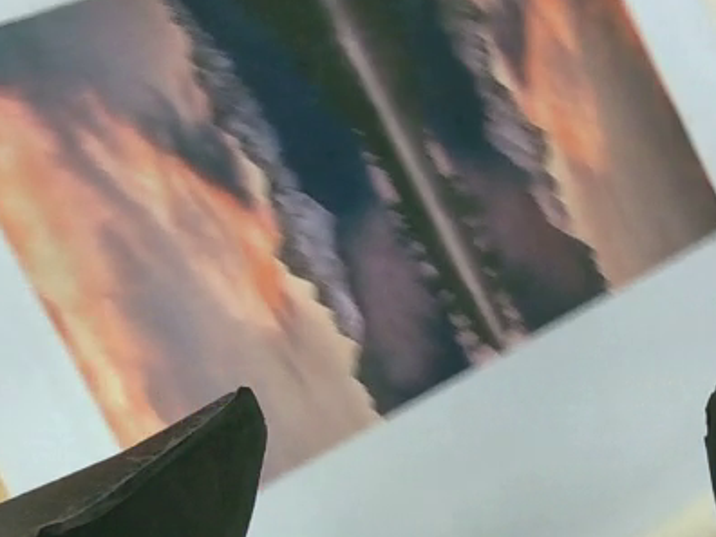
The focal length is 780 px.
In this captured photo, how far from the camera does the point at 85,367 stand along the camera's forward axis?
0.319 metres

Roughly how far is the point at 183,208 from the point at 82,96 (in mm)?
58

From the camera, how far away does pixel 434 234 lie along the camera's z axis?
342mm

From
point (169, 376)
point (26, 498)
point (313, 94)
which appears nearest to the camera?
point (26, 498)

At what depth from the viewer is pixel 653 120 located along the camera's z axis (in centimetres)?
36.4

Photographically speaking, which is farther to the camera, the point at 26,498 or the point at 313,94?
the point at 313,94

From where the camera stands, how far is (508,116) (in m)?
0.355

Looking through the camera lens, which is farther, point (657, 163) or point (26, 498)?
point (657, 163)

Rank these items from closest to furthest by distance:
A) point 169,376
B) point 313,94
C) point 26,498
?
point 26,498 → point 169,376 → point 313,94

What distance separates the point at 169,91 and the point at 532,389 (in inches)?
7.73

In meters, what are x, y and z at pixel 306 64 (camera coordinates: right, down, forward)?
(-0.020, -0.086, 0.346)

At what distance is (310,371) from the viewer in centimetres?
32.8

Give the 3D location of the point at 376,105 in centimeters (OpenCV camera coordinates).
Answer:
(1.0, -7.0, 34.7)

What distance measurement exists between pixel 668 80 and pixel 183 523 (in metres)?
0.334

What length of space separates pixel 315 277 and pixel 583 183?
13.1cm

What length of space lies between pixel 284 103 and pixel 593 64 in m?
0.146

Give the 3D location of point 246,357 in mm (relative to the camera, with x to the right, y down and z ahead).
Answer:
(-43, 36, 326)

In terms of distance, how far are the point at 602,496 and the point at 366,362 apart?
0.406ft

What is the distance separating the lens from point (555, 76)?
0.361 metres

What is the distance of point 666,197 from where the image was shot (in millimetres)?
359

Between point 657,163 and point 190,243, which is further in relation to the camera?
point 657,163

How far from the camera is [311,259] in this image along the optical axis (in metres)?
0.335

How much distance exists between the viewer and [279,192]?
0.337m
